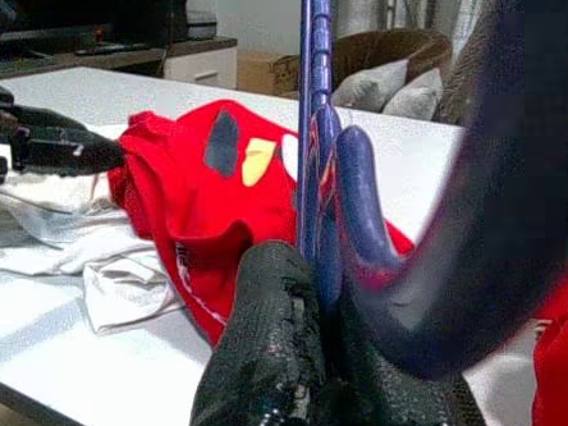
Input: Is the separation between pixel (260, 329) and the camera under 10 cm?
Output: Yes
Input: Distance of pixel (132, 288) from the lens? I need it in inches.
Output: Roughly 13.1 in
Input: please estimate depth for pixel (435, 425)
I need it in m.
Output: Roughly 0.061 m
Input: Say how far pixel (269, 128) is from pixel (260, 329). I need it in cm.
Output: Roughly 36.7 cm
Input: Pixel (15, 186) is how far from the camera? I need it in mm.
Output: Roughly 411 mm
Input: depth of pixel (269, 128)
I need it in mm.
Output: Roughly 423 mm
